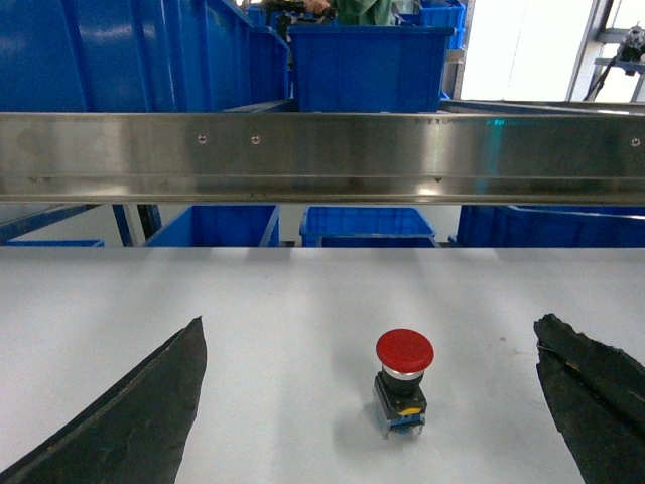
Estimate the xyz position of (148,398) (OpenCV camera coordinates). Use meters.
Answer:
(-0.034, 0.028, 0.076)

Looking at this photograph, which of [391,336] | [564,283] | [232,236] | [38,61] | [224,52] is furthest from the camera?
[232,236]

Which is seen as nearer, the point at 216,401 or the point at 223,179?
the point at 216,401

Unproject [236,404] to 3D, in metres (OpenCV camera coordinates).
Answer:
(-0.075, 0.122, 0.319)

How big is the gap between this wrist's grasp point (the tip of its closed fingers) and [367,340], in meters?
0.29

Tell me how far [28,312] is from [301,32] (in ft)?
2.22

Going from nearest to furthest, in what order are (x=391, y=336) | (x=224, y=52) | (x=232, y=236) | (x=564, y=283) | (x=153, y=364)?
1. (x=153, y=364)
2. (x=391, y=336)
3. (x=564, y=283)
4. (x=224, y=52)
5. (x=232, y=236)

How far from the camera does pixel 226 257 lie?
50.9cm

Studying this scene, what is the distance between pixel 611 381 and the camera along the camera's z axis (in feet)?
0.25

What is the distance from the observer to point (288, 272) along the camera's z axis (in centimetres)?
48.1

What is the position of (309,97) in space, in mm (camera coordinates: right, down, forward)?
(-47, -333, 887)

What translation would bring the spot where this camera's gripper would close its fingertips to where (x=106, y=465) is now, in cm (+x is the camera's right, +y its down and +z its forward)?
(-4.5, 1.2, -3.5)

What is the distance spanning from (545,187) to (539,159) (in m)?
0.04

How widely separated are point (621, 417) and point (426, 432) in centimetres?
24.8

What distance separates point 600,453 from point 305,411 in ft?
0.85

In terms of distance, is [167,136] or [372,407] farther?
[167,136]

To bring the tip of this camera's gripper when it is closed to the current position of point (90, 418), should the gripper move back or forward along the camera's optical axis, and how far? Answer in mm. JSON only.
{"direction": "back", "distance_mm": 29}

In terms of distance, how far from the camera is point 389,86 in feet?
2.90

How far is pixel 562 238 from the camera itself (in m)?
0.81

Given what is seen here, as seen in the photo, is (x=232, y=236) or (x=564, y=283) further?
(x=232, y=236)

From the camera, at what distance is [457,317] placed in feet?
1.36

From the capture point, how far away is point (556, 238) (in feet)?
2.66

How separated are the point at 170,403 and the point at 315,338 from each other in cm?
30.6

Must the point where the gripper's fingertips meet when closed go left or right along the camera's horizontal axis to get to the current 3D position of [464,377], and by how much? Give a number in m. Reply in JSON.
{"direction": "right", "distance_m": 0.104}

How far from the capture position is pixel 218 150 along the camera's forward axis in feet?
1.42

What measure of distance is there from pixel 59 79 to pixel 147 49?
0.10 meters

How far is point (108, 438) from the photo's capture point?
67 mm
